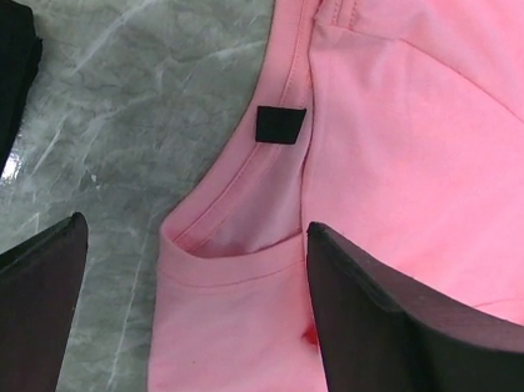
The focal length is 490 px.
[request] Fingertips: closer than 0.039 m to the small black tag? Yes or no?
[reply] No
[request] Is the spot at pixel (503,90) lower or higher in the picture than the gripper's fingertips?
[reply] Higher
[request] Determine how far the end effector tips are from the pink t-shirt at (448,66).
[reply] 0.155 m
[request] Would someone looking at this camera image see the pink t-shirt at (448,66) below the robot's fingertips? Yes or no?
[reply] No
